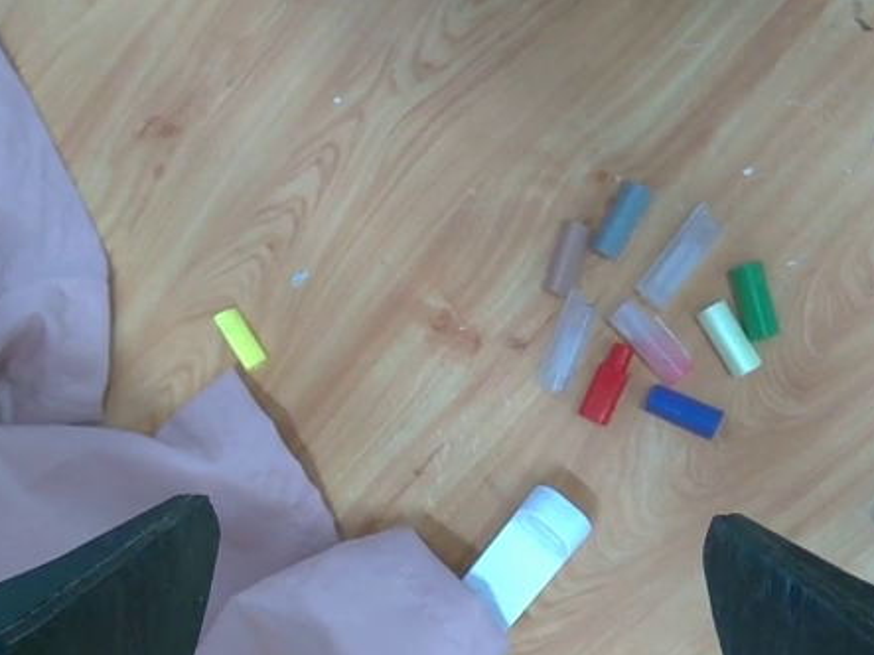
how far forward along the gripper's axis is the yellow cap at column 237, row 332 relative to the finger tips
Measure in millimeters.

roughly 211 millimeters

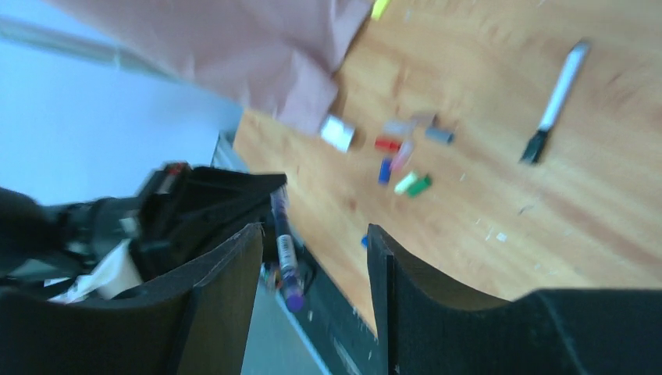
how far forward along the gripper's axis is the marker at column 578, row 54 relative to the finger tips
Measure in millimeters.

roughly 178 millimeters

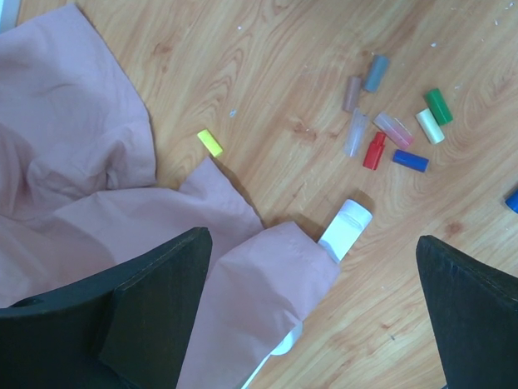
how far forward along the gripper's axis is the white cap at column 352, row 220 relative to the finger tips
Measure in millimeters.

roughly 114 millimeters

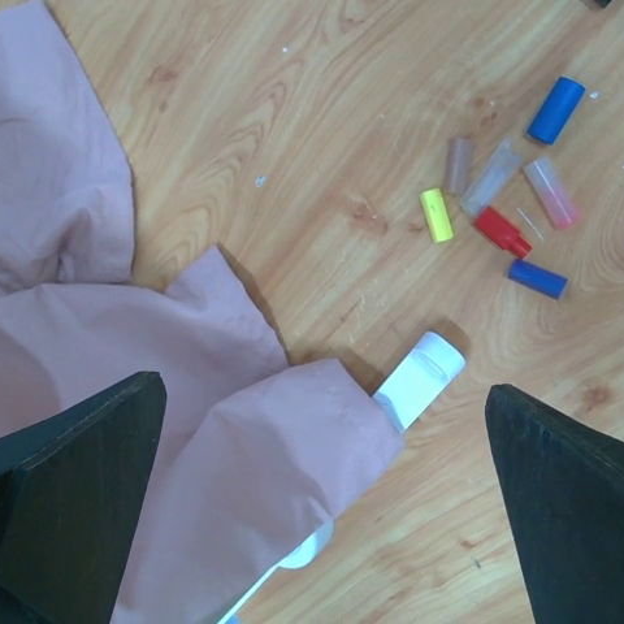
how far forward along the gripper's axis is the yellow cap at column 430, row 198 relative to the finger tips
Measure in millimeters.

roughly 178 millimeters

